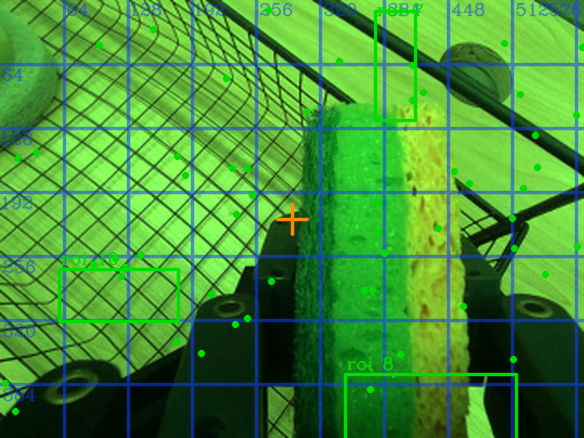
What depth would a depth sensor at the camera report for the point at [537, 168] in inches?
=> approximately 8.8 in
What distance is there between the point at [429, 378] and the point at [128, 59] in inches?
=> approximately 9.4 in
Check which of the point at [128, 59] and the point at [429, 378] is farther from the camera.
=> the point at [128, 59]
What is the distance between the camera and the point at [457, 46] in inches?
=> approximately 9.9 in
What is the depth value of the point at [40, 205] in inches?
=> approximately 8.1 in
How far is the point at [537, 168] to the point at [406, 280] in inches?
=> approximately 8.3 in
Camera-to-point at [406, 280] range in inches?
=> approximately 2.4 in
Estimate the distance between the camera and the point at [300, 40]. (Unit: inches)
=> approximately 9.6 in
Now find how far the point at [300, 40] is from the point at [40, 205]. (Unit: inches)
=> approximately 6.7 in
